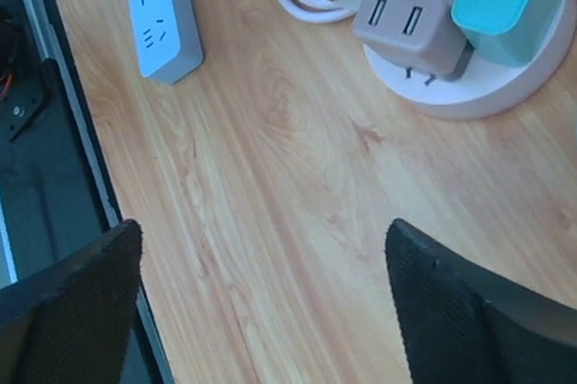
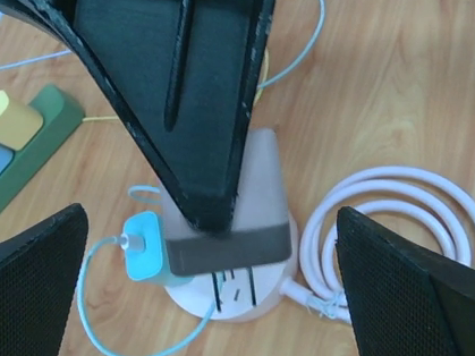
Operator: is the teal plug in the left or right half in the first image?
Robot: Right
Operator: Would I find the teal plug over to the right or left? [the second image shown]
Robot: Left
